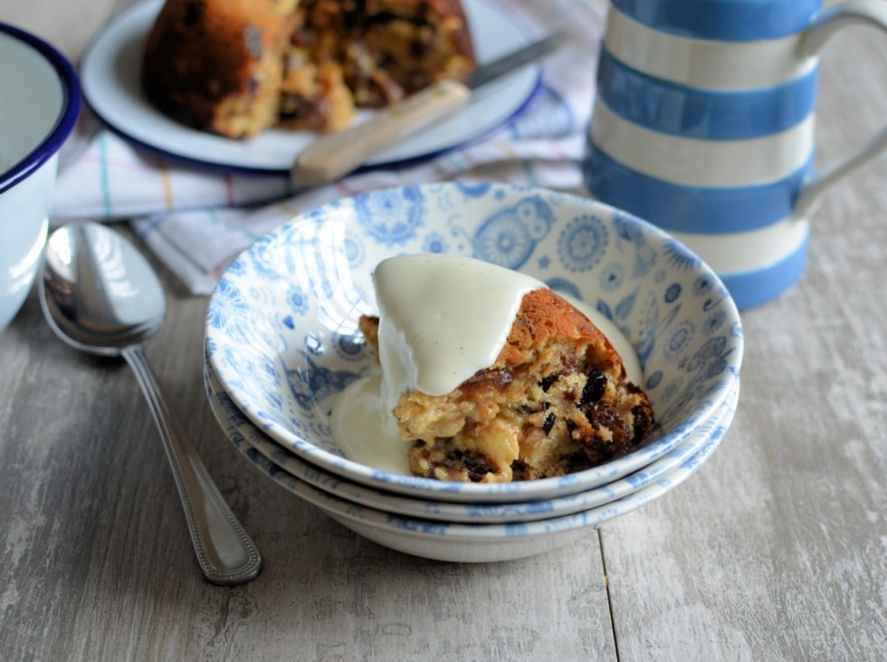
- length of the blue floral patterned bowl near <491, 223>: 15.9 cm
